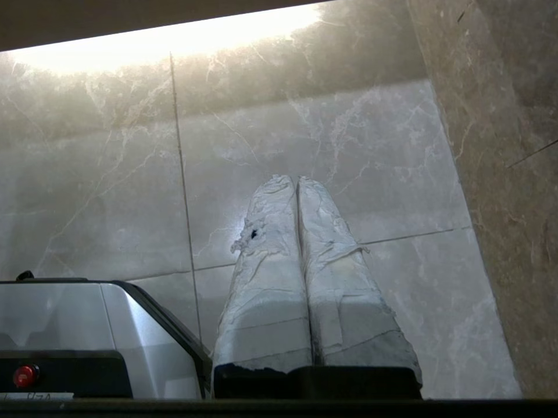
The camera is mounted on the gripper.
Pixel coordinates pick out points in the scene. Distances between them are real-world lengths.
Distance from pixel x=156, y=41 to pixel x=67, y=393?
About 74.5 cm apart.
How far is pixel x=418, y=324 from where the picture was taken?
72.1 cm, roughly.
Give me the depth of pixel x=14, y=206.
Roughly 75.9 cm.
